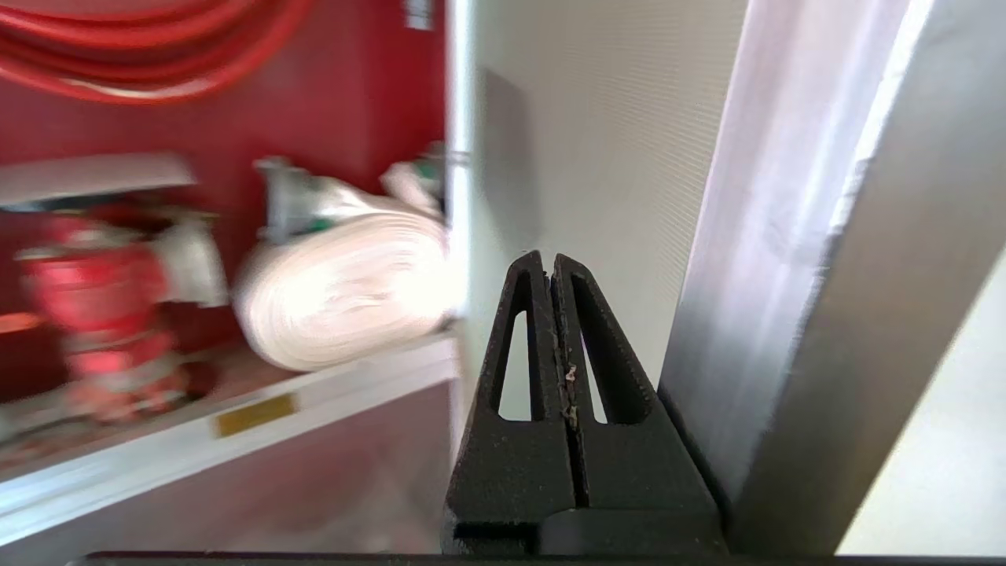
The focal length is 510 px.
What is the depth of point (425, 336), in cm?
75.0
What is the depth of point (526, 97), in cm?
49.4
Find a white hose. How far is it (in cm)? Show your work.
Pixel: (343, 292)
Edges: (238, 318), (445, 248)
Size in pixels = sqrt((445 - 238)^2 + (318 - 248)^2) = 219 px
True size ≈ 27.4 cm
Depth = focal length * true size / size in pixels = 510 * 27.4 / 219 = 63.8 cm
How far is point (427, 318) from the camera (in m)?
0.75
